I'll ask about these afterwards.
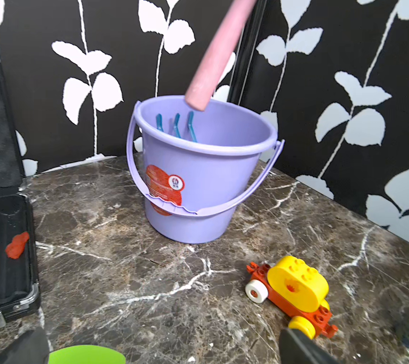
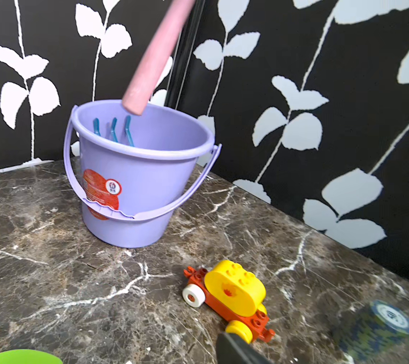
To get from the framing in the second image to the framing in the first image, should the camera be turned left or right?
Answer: left
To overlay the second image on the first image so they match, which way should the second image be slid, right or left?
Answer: right
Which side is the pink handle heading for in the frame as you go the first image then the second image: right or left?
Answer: left
